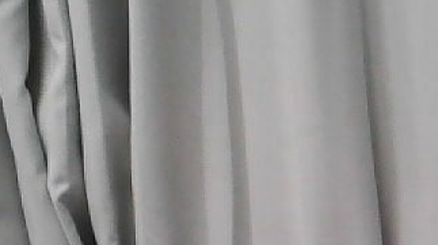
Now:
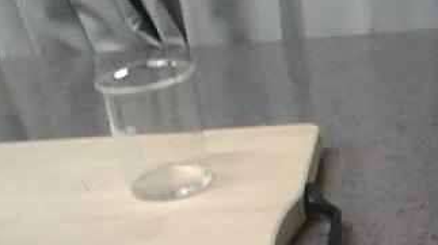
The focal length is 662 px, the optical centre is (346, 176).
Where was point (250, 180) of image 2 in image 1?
out of view
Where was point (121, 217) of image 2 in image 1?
out of view
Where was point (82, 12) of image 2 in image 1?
out of view
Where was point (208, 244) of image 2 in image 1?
out of view
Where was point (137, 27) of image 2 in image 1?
out of view
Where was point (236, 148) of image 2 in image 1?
out of view
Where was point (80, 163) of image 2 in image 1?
out of view
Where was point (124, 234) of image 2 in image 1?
out of view
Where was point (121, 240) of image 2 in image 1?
out of view
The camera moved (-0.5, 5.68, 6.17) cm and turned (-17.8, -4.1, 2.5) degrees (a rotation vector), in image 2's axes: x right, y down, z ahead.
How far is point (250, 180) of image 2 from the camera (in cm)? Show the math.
Match in image 1: out of view, so can't triangulate
Depth by eye ≈ 35.5 cm
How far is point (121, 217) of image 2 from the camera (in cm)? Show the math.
Match in image 1: out of view, so can't triangulate
Depth by eye ≈ 32.9 cm
